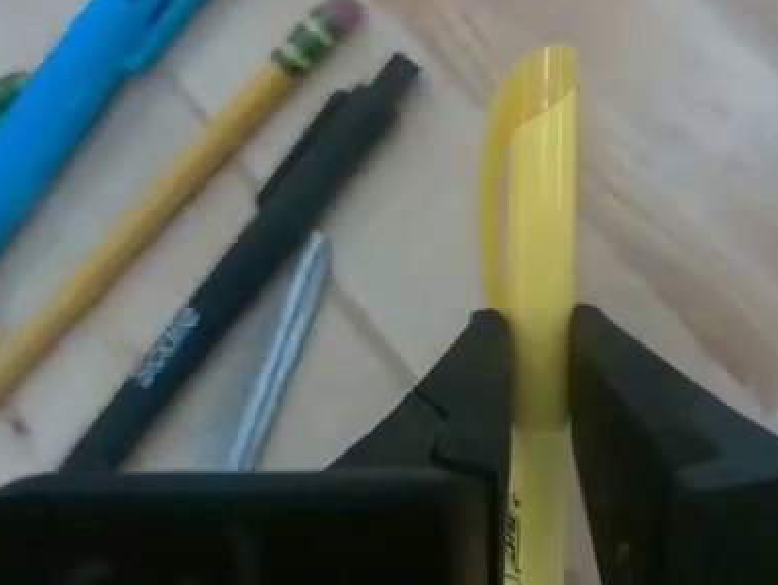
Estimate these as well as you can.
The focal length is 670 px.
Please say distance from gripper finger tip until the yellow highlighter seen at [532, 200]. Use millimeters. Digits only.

22

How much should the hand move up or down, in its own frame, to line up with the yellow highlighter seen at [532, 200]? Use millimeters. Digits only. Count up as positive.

20

